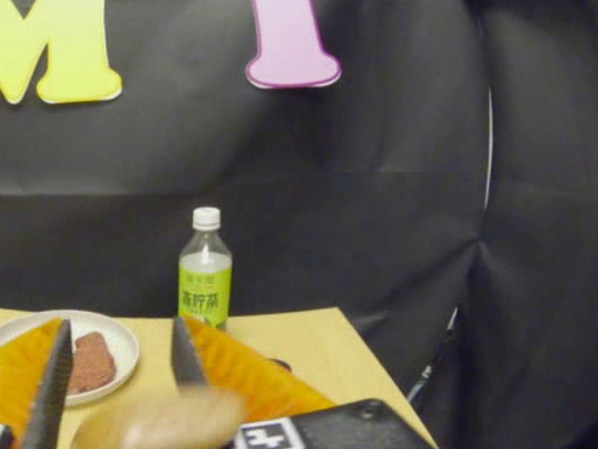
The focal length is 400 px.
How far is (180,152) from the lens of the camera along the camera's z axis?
58.6 centimetres

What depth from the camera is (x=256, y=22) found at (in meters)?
0.564

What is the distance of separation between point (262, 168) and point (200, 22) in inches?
11.48

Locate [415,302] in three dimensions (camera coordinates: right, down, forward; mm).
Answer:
(293, 207, 887)

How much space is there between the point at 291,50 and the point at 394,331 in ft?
2.363

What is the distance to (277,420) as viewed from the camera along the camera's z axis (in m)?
0.076

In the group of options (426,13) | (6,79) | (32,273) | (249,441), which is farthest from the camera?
(426,13)

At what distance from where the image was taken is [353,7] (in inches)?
24.53

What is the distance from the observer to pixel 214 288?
0.427 m

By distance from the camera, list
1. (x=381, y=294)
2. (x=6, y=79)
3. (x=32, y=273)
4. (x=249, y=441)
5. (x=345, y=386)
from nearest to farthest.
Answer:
(x=249, y=441) < (x=345, y=386) < (x=6, y=79) < (x=32, y=273) < (x=381, y=294)

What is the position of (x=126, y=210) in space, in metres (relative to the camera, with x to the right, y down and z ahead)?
(-0.276, -0.023, 0.587)

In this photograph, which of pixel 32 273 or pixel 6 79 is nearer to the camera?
pixel 6 79

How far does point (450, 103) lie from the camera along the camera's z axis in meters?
0.735

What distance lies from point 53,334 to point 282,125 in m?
0.572

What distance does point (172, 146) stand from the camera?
58.0 cm

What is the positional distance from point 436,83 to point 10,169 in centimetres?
81.6

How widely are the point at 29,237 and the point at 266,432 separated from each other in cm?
64.2

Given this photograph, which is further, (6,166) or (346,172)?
(346,172)

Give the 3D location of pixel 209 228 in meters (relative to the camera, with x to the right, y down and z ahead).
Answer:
(-0.097, 0.005, 0.415)

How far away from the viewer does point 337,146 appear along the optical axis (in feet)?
2.258

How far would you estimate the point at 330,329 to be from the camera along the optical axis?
1.761 ft

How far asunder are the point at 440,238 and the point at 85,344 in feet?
2.355

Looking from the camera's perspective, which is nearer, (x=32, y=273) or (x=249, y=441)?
(x=249, y=441)
